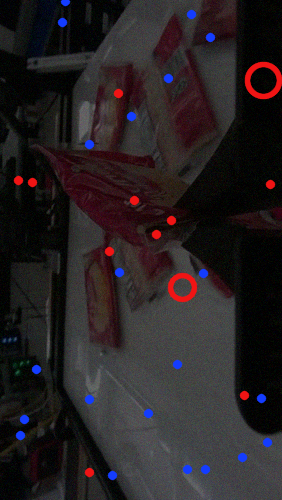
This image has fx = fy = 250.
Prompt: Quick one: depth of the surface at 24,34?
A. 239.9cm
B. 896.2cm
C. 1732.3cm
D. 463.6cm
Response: A

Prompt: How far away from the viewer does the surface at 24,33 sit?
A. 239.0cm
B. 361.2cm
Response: A

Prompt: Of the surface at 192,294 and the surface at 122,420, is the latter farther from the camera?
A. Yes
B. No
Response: A

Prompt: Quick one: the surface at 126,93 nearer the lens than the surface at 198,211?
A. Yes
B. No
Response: B

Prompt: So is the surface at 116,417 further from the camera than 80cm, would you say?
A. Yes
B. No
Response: B

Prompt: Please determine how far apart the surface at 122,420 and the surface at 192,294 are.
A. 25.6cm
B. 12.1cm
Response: A

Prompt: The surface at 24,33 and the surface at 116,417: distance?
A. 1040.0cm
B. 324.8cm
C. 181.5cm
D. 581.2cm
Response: B

